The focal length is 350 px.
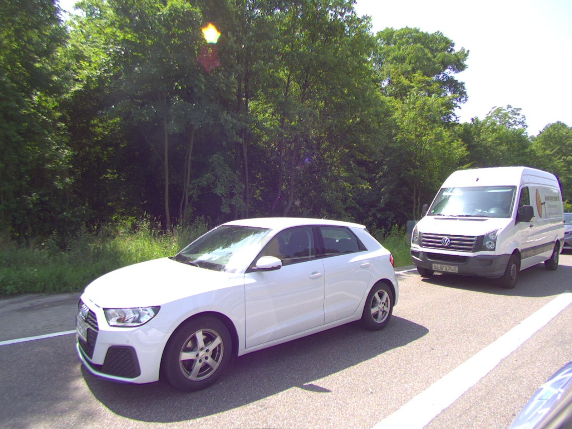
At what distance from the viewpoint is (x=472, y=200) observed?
30.4ft

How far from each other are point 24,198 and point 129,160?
6.33m

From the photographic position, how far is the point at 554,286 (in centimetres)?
753

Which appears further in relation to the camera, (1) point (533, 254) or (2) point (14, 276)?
(1) point (533, 254)

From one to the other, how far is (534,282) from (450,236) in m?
2.14

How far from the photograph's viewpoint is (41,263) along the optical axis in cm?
796

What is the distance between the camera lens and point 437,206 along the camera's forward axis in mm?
8870

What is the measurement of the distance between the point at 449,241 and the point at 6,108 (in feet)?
37.2

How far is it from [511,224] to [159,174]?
542 inches

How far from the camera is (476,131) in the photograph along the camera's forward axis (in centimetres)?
3971

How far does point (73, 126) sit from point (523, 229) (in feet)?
54.4

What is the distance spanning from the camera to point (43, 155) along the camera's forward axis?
10.7 meters

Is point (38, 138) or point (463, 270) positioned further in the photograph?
point (38, 138)

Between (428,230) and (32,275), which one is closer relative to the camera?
(32,275)

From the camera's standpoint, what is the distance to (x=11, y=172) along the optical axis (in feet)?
32.8

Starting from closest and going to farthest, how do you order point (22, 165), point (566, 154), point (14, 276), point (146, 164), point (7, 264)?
point (14, 276)
point (7, 264)
point (22, 165)
point (146, 164)
point (566, 154)

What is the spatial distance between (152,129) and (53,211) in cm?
597

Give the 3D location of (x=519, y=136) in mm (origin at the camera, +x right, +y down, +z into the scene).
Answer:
(31270, -10083, 49229)

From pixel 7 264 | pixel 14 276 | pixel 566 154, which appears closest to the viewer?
pixel 14 276

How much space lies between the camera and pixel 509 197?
27.8 feet

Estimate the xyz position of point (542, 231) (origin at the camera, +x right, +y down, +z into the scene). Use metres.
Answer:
(5.94, 0.38, 8.59)

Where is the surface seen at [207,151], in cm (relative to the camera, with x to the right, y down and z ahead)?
(-368, -283, 1639)

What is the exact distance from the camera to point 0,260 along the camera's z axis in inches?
285
